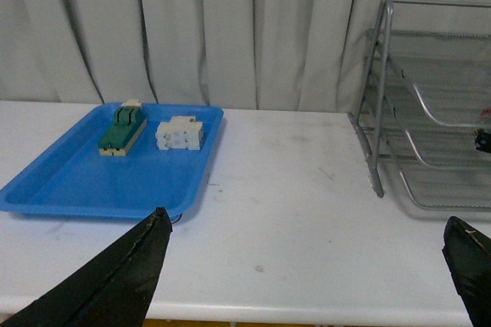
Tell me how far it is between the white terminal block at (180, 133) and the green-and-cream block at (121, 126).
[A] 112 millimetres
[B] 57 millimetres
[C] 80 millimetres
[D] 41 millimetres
A

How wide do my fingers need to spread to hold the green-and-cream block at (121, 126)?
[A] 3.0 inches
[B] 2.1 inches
B

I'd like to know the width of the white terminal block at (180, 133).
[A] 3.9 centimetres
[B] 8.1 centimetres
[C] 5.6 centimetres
B

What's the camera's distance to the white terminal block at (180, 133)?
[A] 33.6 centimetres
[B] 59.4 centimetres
B

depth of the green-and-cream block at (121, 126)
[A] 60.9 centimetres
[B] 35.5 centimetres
A

